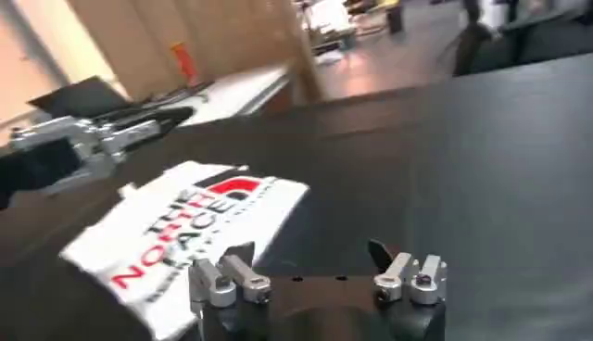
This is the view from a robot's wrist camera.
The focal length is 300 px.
### the depth at the point at x=339, y=72?
3968 millimetres

### What depth would a depth sensor at the camera report for the point at x=438, y=62?
3178 millimetres

### I want to know how far the point at x=312, y=180 is from the camera.
410 millimetres

